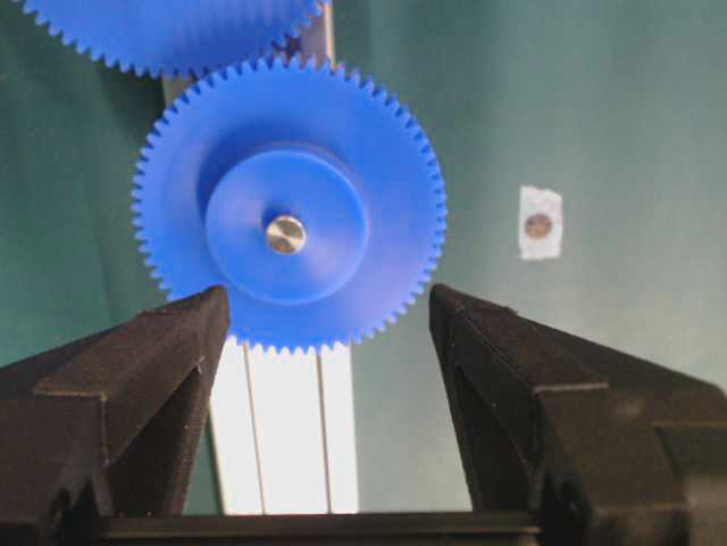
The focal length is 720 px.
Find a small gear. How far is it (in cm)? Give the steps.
Position in the image: (289, 190)
Edges: (158, 121), (426, 282)
Size in pixels = sqrt((426 - 158)^2 + (282 - 121)^2) = 313 px
Physical size ≈ 9.5 cm
Distance from the camera = focal length * physical size / size in pixels = 720 * 9.5 / 313 = 21.9 cm
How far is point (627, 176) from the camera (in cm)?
30.4
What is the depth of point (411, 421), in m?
0.35
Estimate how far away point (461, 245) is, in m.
0.32
